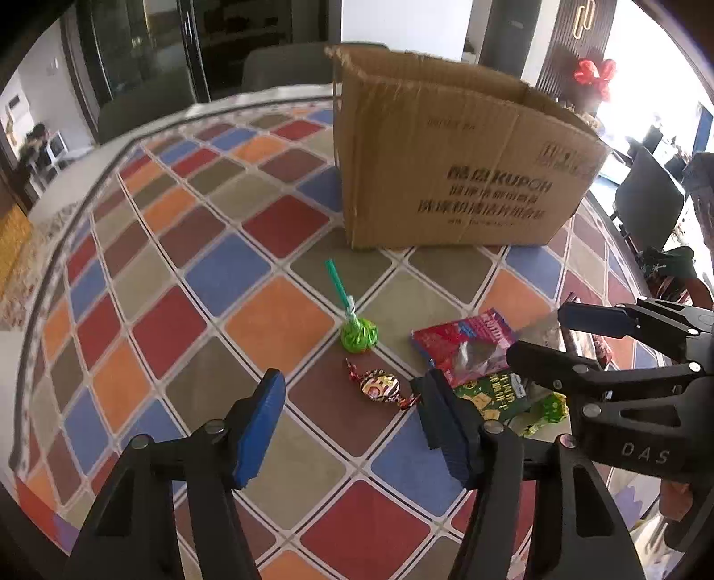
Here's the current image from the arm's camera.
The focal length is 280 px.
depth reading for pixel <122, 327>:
19.5 centimetres
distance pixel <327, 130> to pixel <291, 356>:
33.8 centimetres
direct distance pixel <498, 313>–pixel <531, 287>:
6.5 centimetres
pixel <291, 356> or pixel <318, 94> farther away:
Pixel <318, 94>
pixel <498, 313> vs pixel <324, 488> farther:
Pixel <498, 313>
